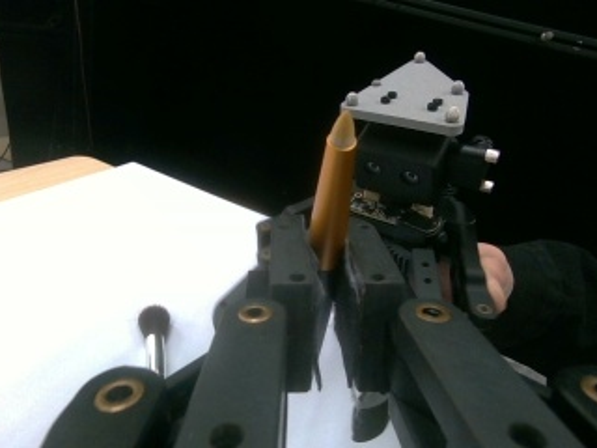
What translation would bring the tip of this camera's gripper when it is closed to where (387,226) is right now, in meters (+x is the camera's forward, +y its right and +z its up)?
(0.092, 0.040, 0.006)

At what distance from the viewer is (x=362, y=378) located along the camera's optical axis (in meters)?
0.082

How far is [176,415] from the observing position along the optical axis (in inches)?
2.39

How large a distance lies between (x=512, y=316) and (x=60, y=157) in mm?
1511

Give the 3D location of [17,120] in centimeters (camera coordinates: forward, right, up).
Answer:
(123.0, -88.5, 32.7)

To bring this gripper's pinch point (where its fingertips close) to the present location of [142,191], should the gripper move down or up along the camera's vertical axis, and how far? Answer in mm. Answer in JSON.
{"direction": "up", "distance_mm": 52}

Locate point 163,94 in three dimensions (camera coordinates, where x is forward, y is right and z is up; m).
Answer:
(1.205, -0.410, 0.392)

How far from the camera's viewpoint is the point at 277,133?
3.613ft

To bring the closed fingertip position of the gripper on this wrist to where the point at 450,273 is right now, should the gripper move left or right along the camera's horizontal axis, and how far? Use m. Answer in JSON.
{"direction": "right", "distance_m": 0.065}

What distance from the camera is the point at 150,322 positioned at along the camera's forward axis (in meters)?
0.313

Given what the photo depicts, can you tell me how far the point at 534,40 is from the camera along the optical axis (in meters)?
0.867

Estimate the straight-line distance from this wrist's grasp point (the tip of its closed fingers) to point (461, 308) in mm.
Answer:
86

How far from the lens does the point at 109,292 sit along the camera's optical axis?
1.146 feet

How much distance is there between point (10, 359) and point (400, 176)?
0.281 metres

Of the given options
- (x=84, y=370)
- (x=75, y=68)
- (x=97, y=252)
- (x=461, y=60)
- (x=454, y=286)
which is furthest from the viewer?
(x=75, y=68)

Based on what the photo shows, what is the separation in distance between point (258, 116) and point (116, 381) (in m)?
1.100

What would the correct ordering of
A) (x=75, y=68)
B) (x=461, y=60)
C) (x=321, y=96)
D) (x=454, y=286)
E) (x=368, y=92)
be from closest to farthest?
(x=454, y=286), (x=368, y=92), (x=461, y=60), (x=321, y=96), (x=75, y=68)

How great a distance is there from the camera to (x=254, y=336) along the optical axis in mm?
63

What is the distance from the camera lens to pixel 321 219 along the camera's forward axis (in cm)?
9.2

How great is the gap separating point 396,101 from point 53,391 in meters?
0.273

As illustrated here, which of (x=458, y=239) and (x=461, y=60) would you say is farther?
(x=461, y=60)

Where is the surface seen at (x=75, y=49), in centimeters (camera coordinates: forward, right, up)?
(124.2, -70.5, 55.2)

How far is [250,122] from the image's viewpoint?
1.120 meters

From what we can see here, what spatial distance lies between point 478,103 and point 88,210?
85.9cm

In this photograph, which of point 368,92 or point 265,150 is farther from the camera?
point 265,150

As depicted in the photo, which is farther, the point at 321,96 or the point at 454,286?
the point at 321,96

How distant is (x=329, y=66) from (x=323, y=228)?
0.978 metres
